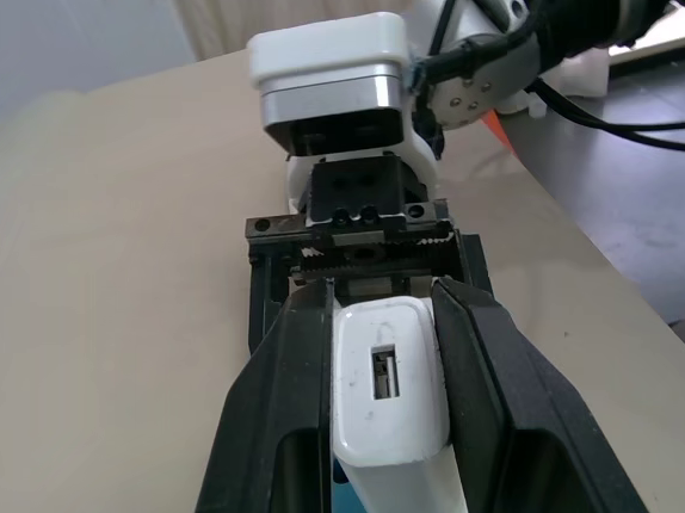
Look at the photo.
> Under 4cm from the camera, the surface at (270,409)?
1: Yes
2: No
2: No
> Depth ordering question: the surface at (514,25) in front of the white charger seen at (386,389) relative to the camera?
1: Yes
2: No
2: No
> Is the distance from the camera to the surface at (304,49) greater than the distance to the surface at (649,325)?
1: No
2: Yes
1: No
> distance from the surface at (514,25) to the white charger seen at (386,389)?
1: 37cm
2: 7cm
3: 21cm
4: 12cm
3: 21cm
